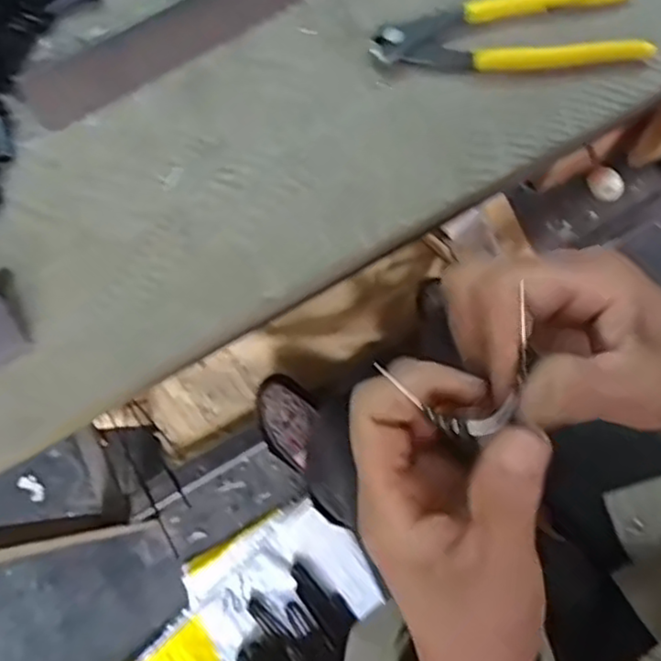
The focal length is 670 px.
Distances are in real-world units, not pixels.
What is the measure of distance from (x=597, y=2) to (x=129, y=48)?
0.944 ft

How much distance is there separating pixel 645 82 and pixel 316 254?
0.729ft

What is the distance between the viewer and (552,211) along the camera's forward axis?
1210mm

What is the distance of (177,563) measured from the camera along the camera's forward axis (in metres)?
1.14

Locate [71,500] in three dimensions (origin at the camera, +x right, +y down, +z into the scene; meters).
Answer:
(-0.430, 0.274, 1.189)

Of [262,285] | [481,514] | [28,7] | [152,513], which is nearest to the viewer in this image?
[481,514]

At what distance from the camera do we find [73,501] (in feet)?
3.90

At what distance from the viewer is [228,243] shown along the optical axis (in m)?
0.37

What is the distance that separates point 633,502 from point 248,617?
76.0 centimetres

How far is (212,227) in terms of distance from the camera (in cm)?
37.3

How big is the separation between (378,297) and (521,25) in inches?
27.31

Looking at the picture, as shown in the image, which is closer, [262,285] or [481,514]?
[481,514]

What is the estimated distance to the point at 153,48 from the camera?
38.9cm

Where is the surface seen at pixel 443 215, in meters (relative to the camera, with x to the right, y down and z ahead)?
(0.064, -0.067, 0.369)

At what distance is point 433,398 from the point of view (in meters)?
0.22

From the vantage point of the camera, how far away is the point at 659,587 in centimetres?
44.5

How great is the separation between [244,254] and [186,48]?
14.1 cm

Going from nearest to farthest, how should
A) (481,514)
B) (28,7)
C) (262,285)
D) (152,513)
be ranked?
(481,514) → (262,285) → (28,7) → (152,513)

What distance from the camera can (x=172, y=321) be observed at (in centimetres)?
36.7

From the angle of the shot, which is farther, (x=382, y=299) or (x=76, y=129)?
(x=382, y=299)

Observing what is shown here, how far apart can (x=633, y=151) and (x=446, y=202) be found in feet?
2.98

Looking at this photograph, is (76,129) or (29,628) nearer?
(76,129)

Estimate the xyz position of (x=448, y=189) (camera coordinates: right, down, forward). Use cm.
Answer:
(6.7, -8.1, 36.7)
